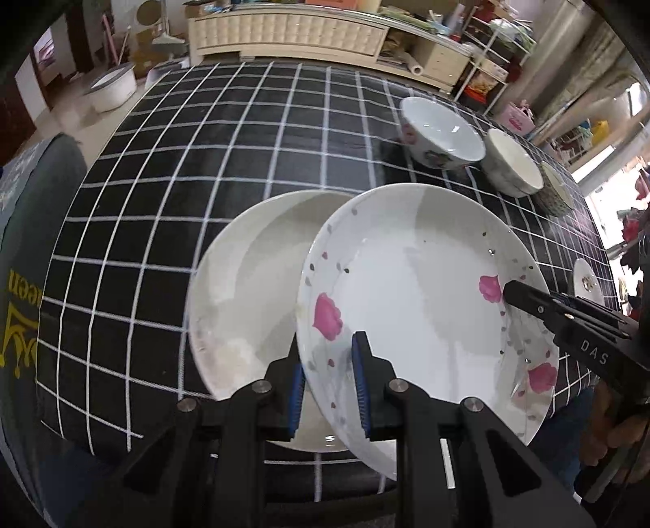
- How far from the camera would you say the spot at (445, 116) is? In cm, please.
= 25.7
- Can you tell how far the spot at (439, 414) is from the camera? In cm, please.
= 6.5
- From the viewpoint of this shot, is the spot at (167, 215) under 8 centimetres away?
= No.
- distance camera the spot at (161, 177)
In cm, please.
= 19.9
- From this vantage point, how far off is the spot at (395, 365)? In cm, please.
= 12.9
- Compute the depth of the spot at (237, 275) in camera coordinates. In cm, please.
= 15.6
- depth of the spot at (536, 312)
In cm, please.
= 12.4
